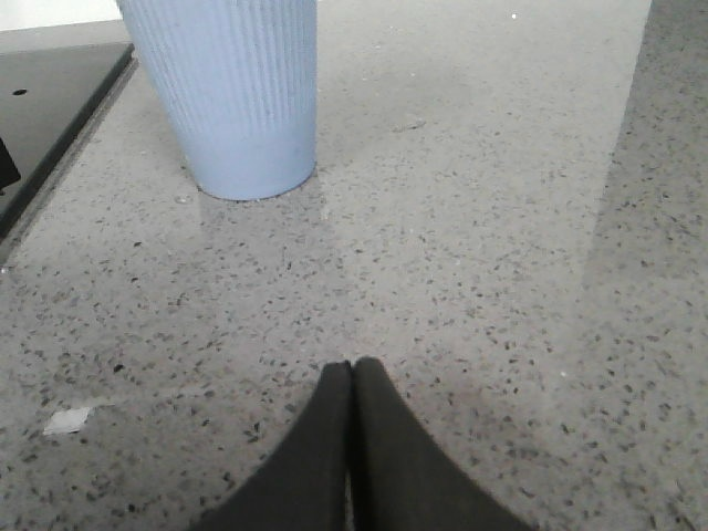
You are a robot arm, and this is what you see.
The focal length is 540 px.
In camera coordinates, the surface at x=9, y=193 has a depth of 24.3 cm.
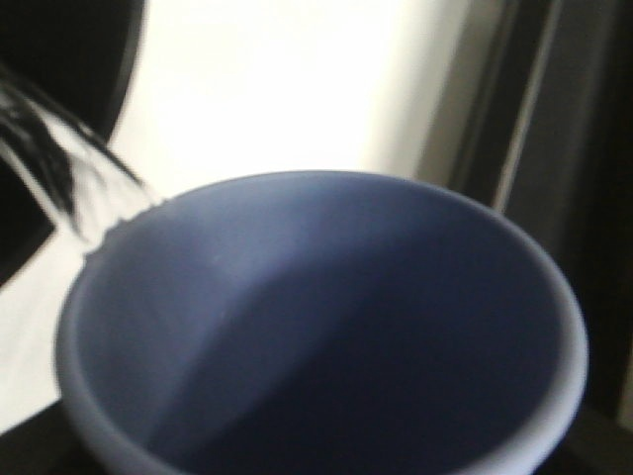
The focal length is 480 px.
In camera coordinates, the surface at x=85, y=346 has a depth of 7.4 cm.
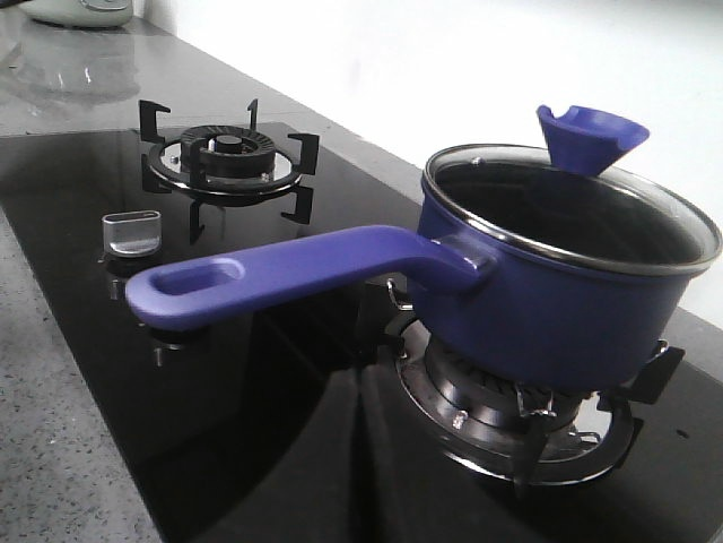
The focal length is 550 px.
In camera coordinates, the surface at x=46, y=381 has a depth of 34.5 cm.
